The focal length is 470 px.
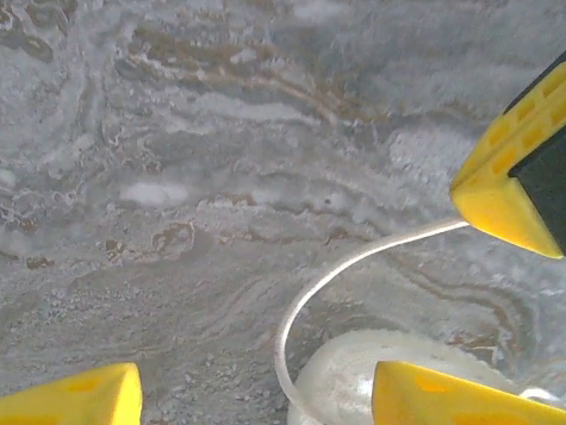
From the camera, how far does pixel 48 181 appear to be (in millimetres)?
221

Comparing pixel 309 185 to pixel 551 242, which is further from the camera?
pixel 309 185

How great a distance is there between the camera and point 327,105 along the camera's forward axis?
0.904ft

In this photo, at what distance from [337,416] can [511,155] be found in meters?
0.124

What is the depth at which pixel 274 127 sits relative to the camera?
0.860 ft

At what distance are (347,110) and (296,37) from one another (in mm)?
54

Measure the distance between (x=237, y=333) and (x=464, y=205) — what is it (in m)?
0.119

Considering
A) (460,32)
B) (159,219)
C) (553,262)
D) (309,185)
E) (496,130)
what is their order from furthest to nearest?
(460,32)
(553,262)
(309,185)
(159,219)
(496,130)

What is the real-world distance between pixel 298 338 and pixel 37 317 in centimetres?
12.3

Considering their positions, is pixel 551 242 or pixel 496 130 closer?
pixel 551 242

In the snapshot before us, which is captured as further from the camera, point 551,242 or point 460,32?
point 460,32

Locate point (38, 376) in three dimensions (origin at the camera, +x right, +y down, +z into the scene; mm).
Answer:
(-107, 72, 197)

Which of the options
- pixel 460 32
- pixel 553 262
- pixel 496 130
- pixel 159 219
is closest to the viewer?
pixel 496 130

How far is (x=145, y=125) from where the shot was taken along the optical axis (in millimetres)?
242

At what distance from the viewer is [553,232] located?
15.4 centimetres

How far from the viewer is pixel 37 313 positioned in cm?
20.4

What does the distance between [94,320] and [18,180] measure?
0.078 meters

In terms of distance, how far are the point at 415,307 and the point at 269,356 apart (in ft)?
0.276

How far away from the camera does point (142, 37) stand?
25.5cm

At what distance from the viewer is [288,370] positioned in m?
0.228

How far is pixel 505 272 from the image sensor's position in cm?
27.7

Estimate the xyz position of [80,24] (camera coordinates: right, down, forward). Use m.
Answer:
(-0.111, -0.103, 0.247)

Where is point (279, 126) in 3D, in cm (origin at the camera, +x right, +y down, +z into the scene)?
(-0.2, -4.8, 26.3)
